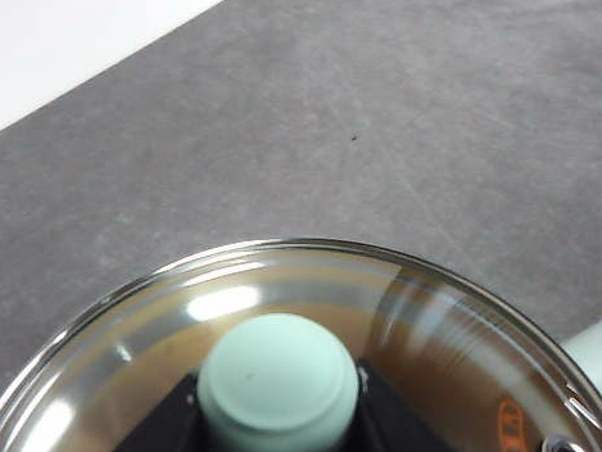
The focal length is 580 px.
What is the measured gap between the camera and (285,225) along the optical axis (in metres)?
0.413

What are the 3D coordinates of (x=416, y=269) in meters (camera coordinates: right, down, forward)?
(0.035, 0.013, 0.177)

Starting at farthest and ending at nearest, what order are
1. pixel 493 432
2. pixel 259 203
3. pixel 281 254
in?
pixel 259 203
pixel 281 254
pixel 493 432

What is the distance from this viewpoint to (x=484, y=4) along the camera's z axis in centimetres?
62.5

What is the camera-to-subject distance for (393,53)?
57.0 cm

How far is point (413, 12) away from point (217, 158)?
29.5cm

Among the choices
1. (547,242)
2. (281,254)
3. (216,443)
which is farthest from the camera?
(547,242)

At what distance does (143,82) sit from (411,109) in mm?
265

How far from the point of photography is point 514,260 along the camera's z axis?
0.371 metres

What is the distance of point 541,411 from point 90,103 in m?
0.514

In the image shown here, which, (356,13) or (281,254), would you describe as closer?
(281,254)

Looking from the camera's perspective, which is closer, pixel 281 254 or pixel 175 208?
pixel 281 254

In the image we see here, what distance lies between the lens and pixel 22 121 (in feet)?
1.795

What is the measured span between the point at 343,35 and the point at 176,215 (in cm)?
29.2

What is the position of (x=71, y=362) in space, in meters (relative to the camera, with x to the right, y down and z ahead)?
(-0.063, 0.038, 0.158)

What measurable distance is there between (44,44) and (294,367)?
1.738 ft

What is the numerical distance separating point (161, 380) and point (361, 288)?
0.064 meters

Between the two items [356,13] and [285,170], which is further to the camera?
[356,13]

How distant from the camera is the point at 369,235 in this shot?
39.8 cm

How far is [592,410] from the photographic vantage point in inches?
5.76

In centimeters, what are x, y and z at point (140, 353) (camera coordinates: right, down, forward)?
(-4.5, 3.6, 16.3)

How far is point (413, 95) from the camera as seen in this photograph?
1.688 feet

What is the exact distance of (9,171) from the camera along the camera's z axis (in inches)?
19.25
